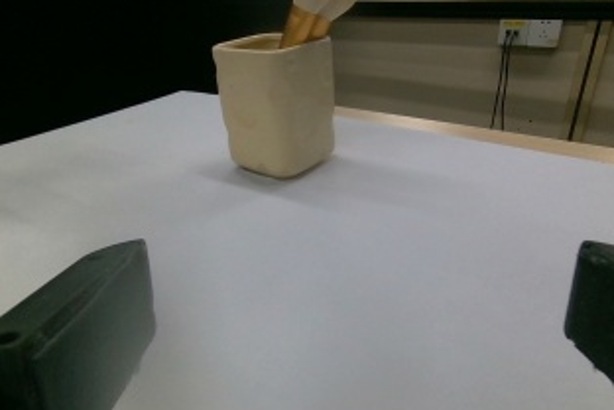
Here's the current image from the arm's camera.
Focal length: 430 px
(1) Before the grasp: does the cream square cup near <276, 85> fit within a 200 mm grip aperture? Write 1 for yes and 0 for no.
Solution: 1
